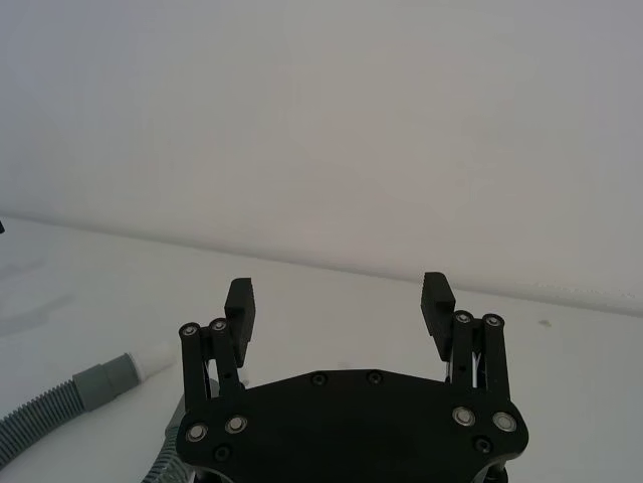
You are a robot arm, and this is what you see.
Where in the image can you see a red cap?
Red cap not found.

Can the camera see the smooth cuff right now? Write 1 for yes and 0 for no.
1

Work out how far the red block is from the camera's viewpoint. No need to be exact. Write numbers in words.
Red block not found.

